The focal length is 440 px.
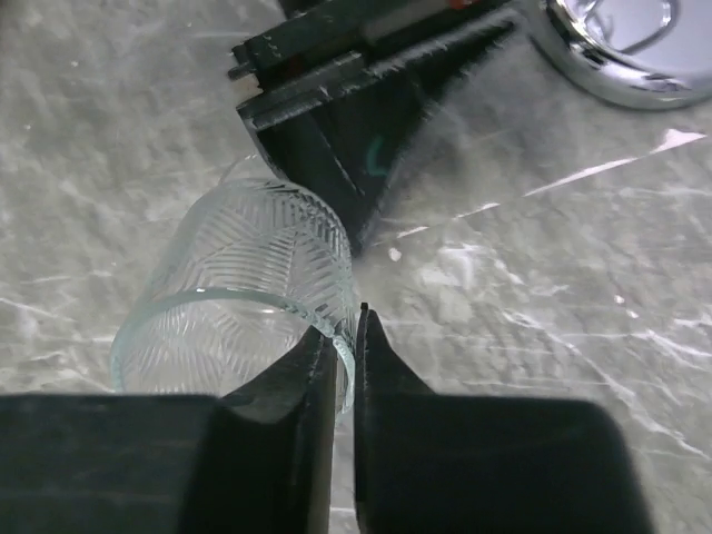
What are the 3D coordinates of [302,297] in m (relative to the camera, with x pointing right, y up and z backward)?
(-0.018, -0.009, -0.124)

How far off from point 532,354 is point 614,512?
0.717 ft

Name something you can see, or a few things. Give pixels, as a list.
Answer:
- wine glass (240, 279)

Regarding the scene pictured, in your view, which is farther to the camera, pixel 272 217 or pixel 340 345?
pixel 272 217

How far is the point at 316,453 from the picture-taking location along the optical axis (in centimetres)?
8.7

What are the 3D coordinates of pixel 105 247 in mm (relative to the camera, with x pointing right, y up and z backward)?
(-144, 9, -242)

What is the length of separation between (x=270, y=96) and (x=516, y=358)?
0.582 feet

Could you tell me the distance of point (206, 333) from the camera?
6.12 inches

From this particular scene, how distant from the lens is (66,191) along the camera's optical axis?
9.57 inches

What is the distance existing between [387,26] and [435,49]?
0.018 metres

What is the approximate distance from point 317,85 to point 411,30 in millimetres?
35

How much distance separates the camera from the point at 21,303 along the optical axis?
0.243 m

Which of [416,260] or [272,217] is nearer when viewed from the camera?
[272,217]

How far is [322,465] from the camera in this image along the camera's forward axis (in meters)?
0.098

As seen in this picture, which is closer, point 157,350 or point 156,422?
point 156,422

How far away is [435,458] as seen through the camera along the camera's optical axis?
3.1 centimetres

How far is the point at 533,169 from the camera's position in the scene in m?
0.234

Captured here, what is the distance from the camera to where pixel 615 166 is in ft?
0.764
